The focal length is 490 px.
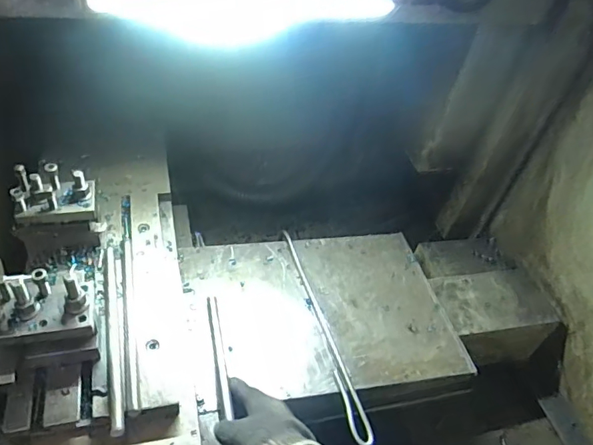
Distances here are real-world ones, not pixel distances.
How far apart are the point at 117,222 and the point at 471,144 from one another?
2.286 ft

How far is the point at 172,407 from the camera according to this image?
54.1cm

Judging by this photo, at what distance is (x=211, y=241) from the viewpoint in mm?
1179

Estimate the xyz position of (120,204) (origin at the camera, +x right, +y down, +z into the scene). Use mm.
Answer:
(-273, -28, 745)

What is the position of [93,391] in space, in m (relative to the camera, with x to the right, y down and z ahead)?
(-0.227, 0.188, 0.532)

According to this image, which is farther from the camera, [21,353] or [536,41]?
[536,41]

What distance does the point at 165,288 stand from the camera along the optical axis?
0.660m

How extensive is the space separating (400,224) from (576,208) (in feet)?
1.273

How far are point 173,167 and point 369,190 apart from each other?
0.462 metres

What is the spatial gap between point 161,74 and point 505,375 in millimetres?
862

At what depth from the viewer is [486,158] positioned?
1.010 metres

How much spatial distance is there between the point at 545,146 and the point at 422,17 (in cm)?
39.0

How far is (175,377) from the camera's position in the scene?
0.571m

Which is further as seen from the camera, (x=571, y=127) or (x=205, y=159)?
(x=205, y=159)

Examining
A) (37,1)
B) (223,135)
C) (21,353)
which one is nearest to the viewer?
(21,353)

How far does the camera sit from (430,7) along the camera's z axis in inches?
28.07

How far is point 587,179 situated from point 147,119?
755 mm

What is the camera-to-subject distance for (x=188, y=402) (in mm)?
563

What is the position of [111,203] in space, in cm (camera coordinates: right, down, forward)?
(-28.5, -2.9, 74.1)

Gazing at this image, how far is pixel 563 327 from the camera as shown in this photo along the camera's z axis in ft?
3.018

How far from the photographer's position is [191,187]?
1.141 meters

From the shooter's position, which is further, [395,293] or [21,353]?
[395,293]

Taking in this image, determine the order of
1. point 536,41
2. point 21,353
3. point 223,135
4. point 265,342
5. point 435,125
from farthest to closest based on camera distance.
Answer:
point 223,135 > point 435,125 > point 536,41 > point 265,342 > point 21,353
